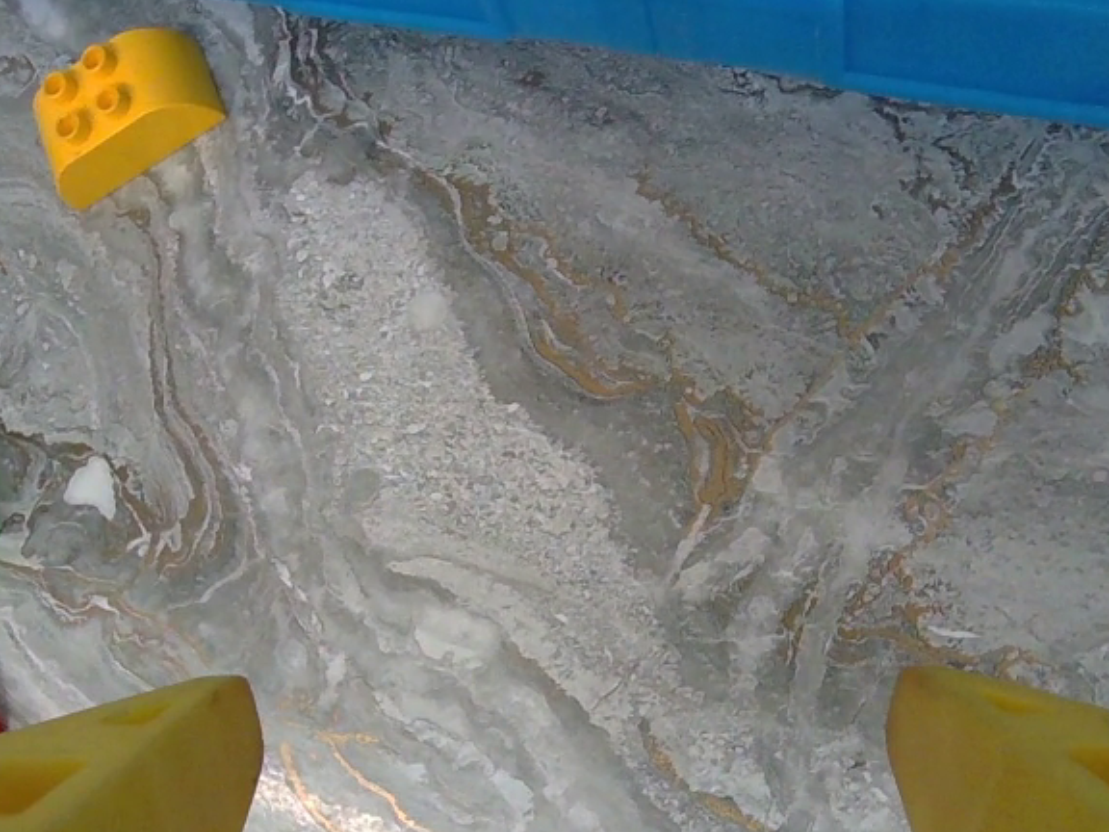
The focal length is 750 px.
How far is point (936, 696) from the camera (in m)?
0.082
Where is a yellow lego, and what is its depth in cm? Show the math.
Position in the image: (128, 110)
Opposite edges: (46, 153), (203, 55)
Span in the image = √((203 - 46)² + (153 - 55)²) = 185 px
Physical span ≈ 5.9 cm
Distance from the camera = focal length · physical span / span in the image = 750 · 5.9 / 185 = 23.9 cm
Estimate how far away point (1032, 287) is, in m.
0.179
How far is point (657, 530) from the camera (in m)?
0.195
